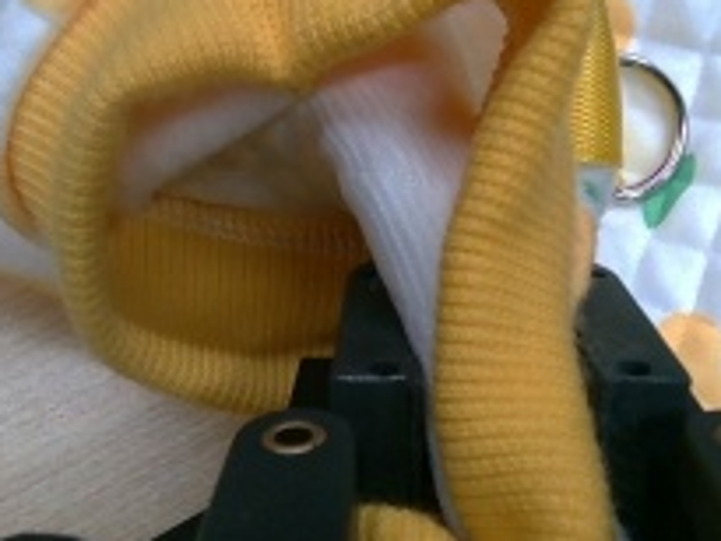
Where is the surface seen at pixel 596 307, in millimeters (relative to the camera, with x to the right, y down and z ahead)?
(27, 4, 87)

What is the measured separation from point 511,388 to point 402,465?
0.015 metres

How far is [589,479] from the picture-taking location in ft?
0.224

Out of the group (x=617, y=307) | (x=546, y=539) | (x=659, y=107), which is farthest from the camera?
(x=659, y=107)

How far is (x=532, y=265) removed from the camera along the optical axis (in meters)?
0.073

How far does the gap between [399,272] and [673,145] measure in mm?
56

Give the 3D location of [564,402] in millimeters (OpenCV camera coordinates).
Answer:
(19, 12, 71)

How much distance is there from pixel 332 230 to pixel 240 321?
0.057ft

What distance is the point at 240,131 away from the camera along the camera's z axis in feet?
0.280

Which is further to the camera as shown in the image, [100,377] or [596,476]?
[100,377]

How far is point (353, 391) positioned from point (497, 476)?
1.7cm

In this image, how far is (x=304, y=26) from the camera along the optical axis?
0.249 feet

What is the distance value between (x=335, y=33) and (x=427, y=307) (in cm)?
2.9

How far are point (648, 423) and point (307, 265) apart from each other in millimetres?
47

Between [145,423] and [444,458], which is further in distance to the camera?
[145,423]

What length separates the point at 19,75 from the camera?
3.44 inches

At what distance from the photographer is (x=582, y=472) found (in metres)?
0.068

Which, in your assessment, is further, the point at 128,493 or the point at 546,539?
the point at 128,493

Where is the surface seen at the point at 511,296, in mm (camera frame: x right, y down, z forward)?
(14, 3, 72)

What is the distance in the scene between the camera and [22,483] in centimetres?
12.5

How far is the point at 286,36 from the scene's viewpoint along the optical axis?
0.251 feet

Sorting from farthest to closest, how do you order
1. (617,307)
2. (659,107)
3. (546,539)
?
(659,107), (617,307), (546,539)

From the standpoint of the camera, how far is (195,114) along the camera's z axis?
0.275 feet
